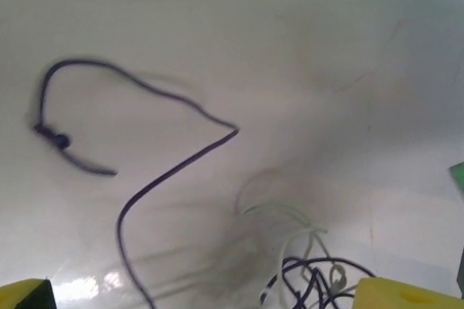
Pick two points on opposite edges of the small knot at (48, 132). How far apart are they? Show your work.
Physical span ≈ 1.3 cm
Edge pixels: (36, 124), (68, 145)
Apparent span = √((68 - 36)² + (145 - 124)²) = 38 px
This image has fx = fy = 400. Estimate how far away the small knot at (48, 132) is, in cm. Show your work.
Depth = focal length · physical span / apparent span = 400 · 1.3 / 38 = 13.7 cm
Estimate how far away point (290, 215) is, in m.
0.221
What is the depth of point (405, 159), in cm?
29.4
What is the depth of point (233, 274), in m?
0.199
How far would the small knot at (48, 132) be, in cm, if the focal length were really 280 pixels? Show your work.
Depth = focal length · physical span / apparent span = 280 · 1.3 / 38 = 9.6 cm
